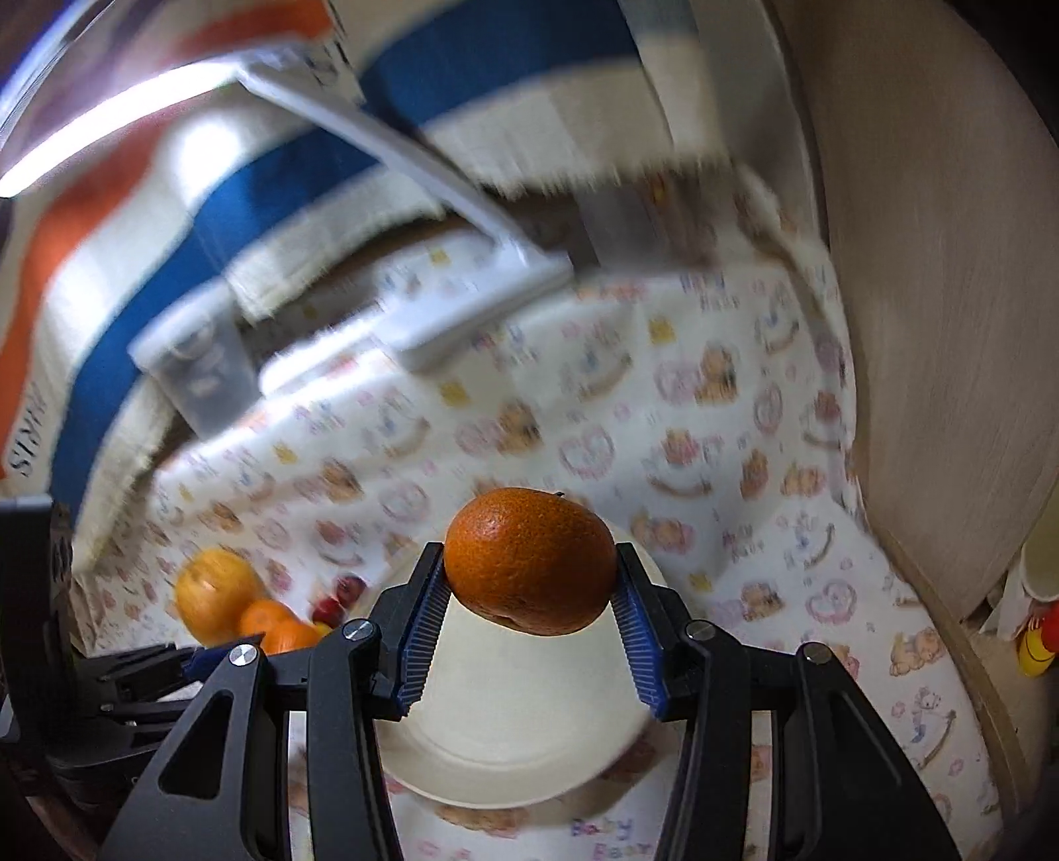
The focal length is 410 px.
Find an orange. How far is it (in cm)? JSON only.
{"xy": [531, 560], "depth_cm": 9.3}
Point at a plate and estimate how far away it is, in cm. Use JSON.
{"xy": [516, 718], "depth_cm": 18.0}
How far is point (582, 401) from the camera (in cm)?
25.1
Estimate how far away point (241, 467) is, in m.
0.251
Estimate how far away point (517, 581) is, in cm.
9.2
